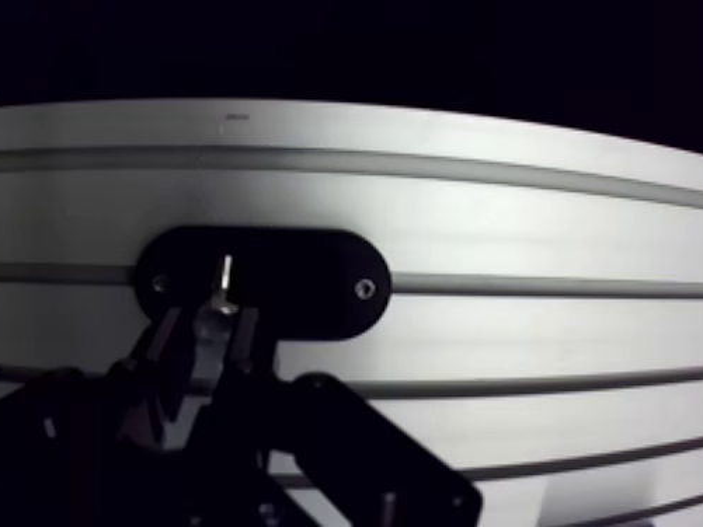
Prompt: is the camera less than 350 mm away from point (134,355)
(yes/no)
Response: Yes.

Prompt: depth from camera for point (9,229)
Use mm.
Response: About 201 mm.

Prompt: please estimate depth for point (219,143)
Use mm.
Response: About 207 mm.

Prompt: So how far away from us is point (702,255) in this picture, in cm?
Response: About 25.0 cm.

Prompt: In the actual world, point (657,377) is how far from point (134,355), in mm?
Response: About 270 mm.

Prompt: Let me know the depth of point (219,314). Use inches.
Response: About 6.9 in.

